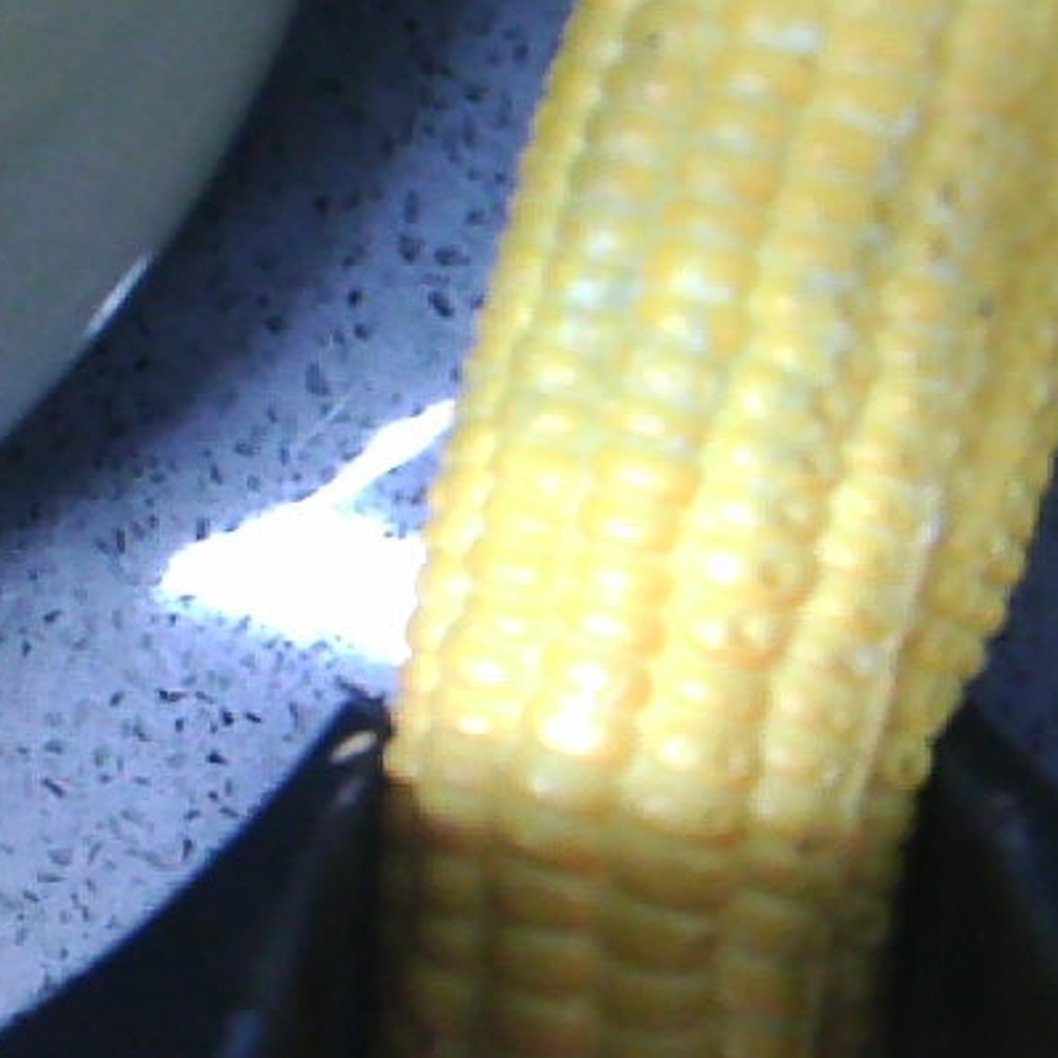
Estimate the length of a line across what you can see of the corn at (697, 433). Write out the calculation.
True size ≈ 4.5 cm
Endpoints: (465, 369), (1028, 526)
Apparent size = √((1028 - 465)² + (526 - 369)²) = 584 px
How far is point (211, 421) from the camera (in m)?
0.14
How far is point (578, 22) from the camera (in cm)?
10.3
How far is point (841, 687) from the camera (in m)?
0.09
